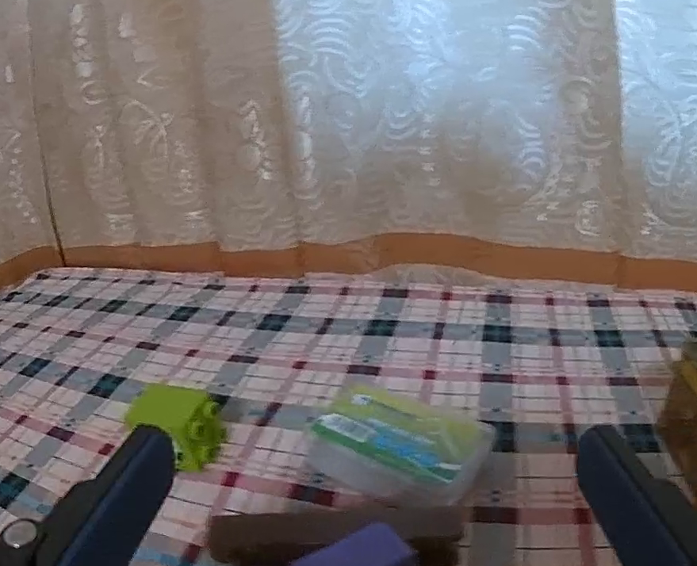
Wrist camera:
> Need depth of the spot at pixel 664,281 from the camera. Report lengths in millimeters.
About 366 millimeters
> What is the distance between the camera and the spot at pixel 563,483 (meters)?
About 0.201 meters
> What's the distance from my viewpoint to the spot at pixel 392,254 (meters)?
About 0.430 meters
